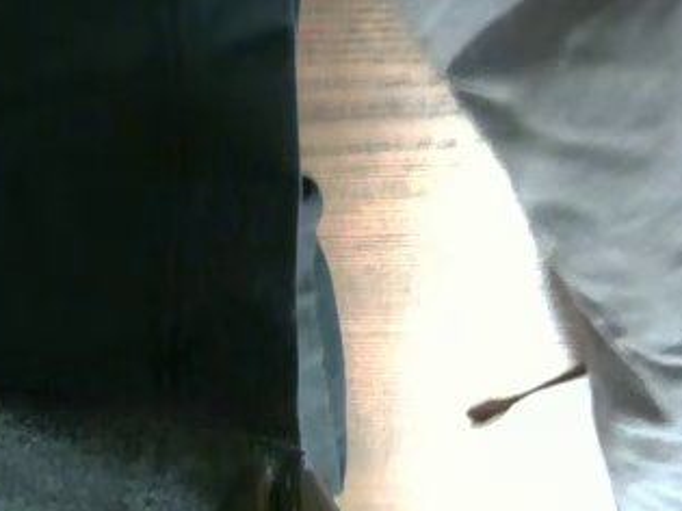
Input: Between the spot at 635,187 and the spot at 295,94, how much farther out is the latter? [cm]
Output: 3.1 cm
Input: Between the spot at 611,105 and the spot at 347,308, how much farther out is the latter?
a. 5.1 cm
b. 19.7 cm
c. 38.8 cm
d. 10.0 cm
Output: d
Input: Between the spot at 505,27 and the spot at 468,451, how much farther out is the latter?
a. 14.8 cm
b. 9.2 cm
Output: a
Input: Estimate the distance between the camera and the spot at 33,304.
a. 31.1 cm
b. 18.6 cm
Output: b
